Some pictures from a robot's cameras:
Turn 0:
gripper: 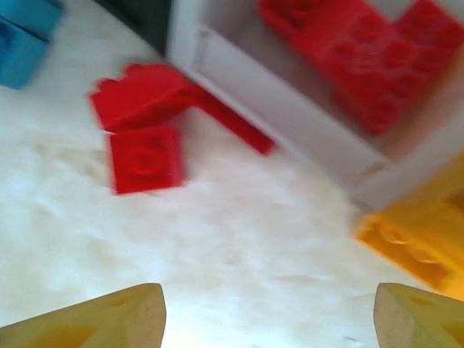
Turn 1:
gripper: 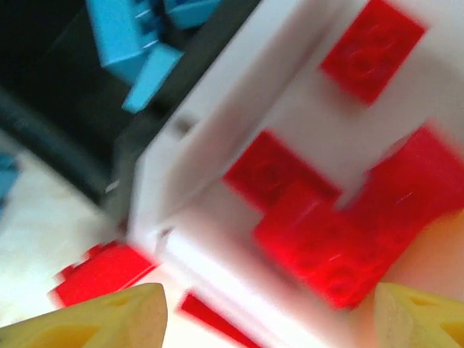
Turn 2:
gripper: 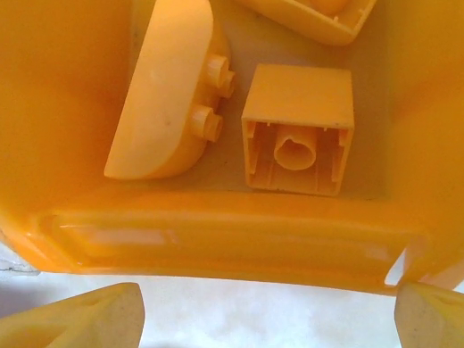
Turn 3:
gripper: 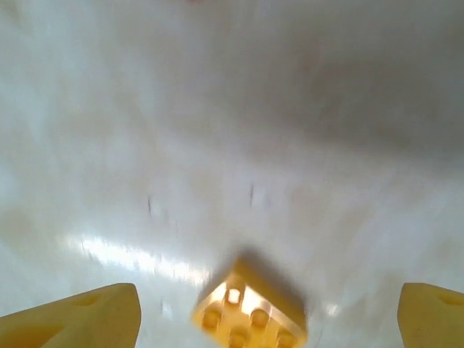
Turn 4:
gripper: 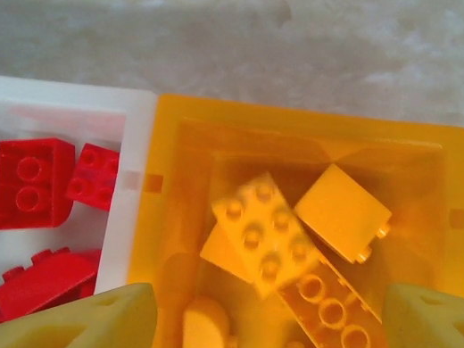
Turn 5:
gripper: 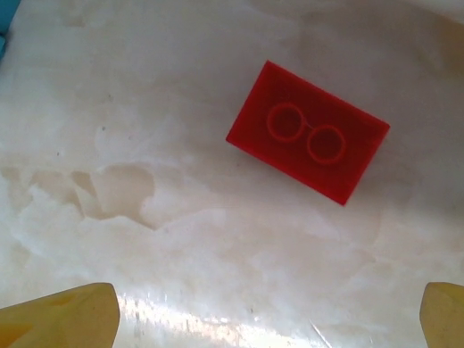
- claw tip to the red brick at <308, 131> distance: 0.057 m
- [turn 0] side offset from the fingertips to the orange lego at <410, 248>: right 0.066 m
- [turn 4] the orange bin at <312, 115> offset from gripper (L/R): right 0.017 m
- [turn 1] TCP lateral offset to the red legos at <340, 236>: right 0.029 m
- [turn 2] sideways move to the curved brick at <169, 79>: left 0.029 m
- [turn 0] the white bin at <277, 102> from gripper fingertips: 0.087 m
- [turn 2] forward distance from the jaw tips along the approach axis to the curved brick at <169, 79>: 0.035 m
